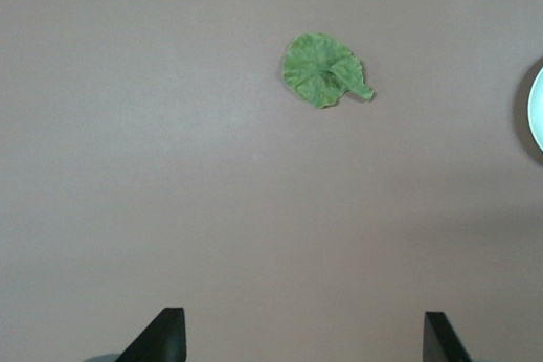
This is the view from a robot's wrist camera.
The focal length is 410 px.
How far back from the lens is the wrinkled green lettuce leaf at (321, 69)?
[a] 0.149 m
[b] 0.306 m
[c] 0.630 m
[c]
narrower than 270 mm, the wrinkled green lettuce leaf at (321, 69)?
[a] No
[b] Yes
[b]
